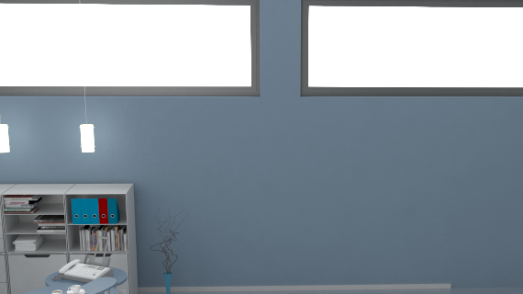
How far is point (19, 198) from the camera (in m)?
7.68
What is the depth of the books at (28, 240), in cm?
786.1
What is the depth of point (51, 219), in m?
7.74
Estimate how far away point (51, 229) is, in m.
7.77
